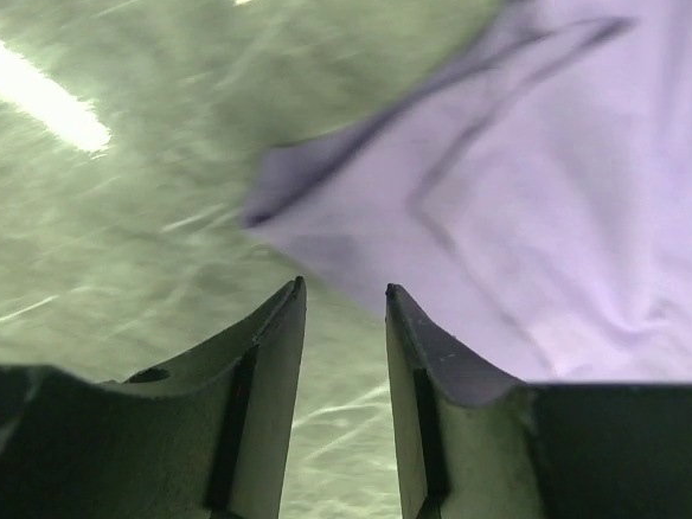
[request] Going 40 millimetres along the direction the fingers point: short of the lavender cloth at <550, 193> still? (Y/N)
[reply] Y
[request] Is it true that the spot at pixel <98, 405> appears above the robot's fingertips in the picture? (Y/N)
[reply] N
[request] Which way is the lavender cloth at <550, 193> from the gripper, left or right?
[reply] right
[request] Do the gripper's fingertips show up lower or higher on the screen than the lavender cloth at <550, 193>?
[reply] lower
